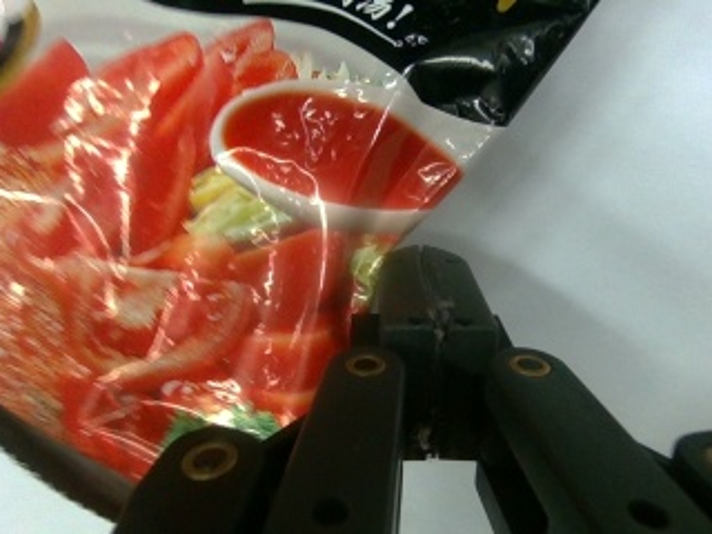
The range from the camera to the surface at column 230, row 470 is 5 centimetres.
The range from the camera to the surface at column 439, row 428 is 8 centimetres.
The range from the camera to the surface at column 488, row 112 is 8 centimetres.
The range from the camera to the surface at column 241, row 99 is 9 centimetres.
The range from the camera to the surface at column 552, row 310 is 12 centimetres.
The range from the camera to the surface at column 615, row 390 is 11 centimetres.
